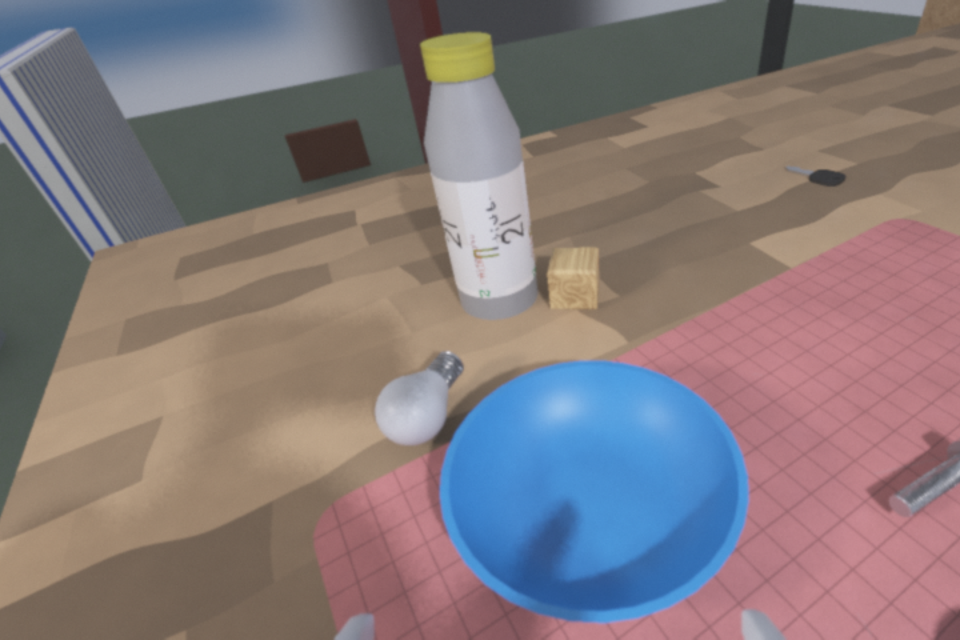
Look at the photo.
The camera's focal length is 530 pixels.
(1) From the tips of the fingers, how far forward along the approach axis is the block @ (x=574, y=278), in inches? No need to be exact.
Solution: Roughly 7 inches ahead of the tips.
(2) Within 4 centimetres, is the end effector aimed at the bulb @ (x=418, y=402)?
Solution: no
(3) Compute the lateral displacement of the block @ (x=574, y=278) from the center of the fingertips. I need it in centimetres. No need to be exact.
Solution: Probably 1 centimetre to the right.
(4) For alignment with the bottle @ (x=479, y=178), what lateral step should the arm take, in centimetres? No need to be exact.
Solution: Approximately 3 centimetres to the left.
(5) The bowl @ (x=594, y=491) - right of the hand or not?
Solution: yes
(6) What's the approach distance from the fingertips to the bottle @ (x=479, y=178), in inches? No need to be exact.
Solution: I'd say 6 inches.
